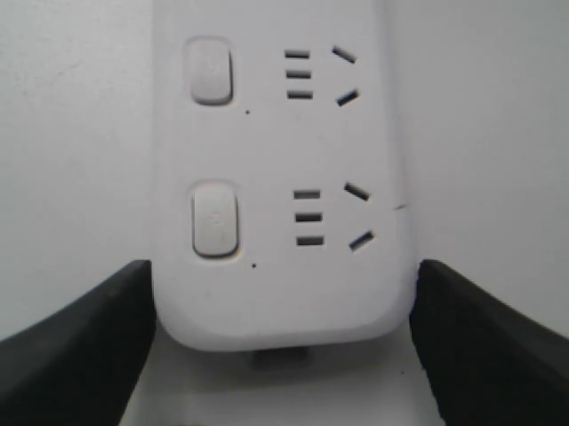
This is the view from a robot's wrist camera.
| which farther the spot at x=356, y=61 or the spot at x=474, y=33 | the spot at x=474, y=33 |
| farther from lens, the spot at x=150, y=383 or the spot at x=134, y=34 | the spot at x=134, y=34 |
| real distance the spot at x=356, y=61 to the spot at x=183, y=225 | 70 millimetres |
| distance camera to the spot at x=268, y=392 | 133 millimetres |
